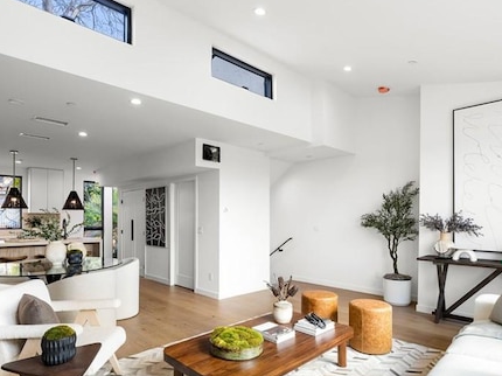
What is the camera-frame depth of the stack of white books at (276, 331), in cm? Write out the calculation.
Edge pixels: (253, 326), (292, 338)
Physical size across the view: about 33.1 cm
Apparent size = sqrt((292 - 253)^2 + (338 - 326)^2) = 41 px
Focal length: about 340 px
Distance from the camera = focal length * physical size / apparent size = 340 * 33.1 / 41 = 274.5 cm
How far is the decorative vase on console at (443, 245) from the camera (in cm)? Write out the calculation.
Edge pixels: (443, 231), (443, 256)
Physical size across the view: about 33.5 cm
Apparent size = 256 - 231 = 25 px
Distance from the camera = focal length * physical size / apparent size = 340 * 33.5 / 25 = 455.6 cm
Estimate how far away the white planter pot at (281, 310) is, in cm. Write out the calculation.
Edge pixels: (282, 300), (282, 324)
Physical size across the view: about 22.3 cm
Apparent size = 324 - 300 = 24 px
Distance from the camera = focal length * physical size / apparent size = 340 * 22.3 / 24 = 315.9 cm
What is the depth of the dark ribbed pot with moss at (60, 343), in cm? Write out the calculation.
Edge pixels: (58, 325), (58, 365)
Physical size across the view: about 24.0 cm
Apparent size = 365 - 325 = 40 px
Distance from the camera = focal length * physical size / apparent size = 340 * 24.0 / 40 = 204.0 cm
